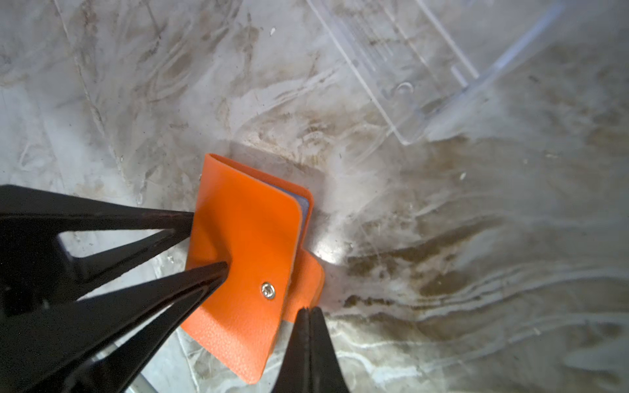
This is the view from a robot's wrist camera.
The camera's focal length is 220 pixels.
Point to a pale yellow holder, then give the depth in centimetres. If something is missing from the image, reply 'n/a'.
n/a
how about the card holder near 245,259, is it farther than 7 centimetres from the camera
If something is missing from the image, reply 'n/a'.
Yes
